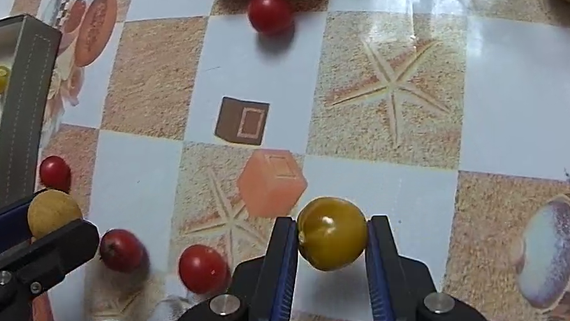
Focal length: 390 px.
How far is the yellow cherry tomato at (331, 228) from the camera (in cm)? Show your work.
Physical size ≈ 2.2 cm
Edges: (329, 196), (335, 269)
Size in pixels = √((335 − 329)² + (269 − 196)²) = 73 px
Depth = focal length × physical size / size in pixels = 390 × 2.2 / 73 = 11.8 cm
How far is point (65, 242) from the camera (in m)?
0.123
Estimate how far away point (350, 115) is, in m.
0.160
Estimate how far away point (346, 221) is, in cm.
11.1
